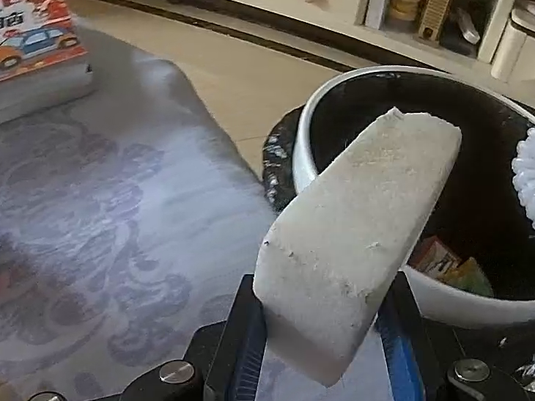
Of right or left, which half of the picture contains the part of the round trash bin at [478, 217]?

Right

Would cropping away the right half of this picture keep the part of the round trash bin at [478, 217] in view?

No

